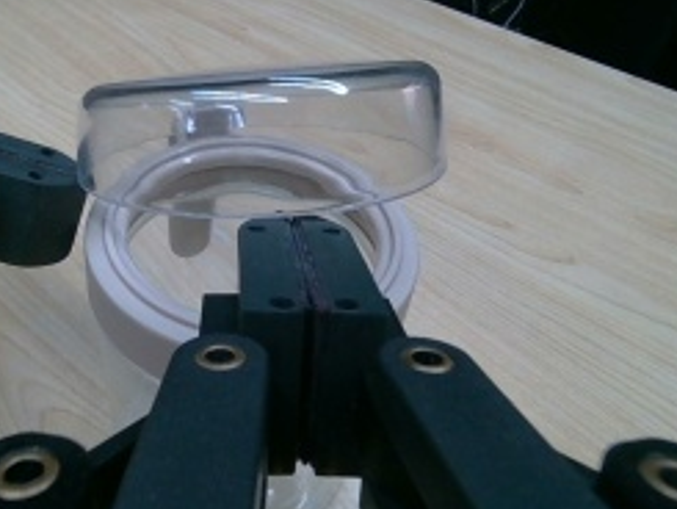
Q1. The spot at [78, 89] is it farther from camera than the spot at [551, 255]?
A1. Yes.

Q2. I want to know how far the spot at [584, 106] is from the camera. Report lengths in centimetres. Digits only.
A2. 42.5

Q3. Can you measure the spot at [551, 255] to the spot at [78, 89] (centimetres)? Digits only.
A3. 28.3

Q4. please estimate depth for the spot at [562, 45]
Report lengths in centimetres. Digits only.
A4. 163.6

